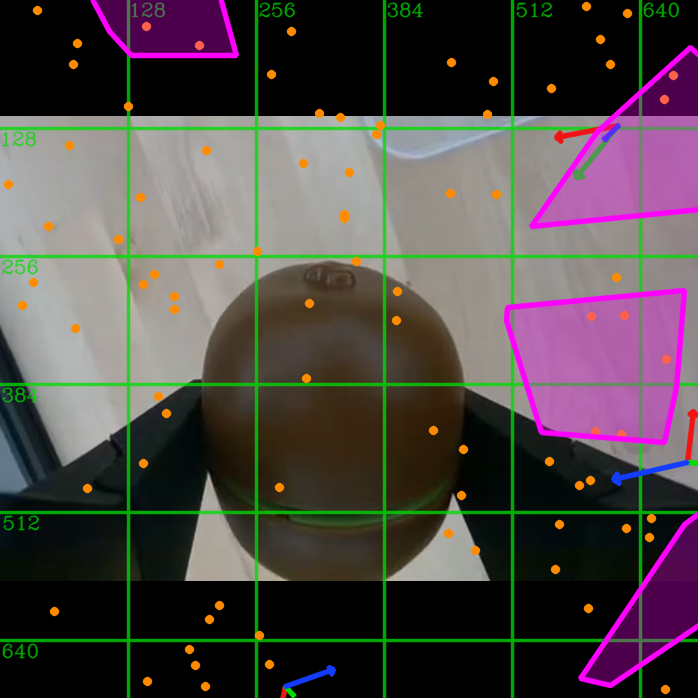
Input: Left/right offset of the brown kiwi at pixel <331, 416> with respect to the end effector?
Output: 3 mm left.
